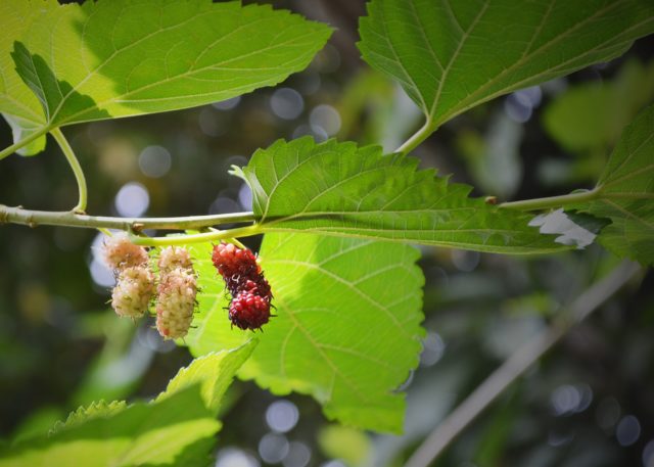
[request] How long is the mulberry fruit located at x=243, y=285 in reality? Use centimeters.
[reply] Around 2.3 cm, longest side.
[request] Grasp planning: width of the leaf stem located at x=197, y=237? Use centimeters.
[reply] About 0.2 cm, judging by the image.
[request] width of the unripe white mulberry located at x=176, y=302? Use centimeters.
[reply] 0.9 cm, roughly.
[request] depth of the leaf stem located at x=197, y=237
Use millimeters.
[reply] The depth is 258 mm.
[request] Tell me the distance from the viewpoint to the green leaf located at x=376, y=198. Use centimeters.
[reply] The camera is 25.3 cm from the green leaf located at x=376, y=198.
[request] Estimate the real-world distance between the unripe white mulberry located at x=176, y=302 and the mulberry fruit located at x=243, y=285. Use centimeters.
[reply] Approximately 1.7 cm.
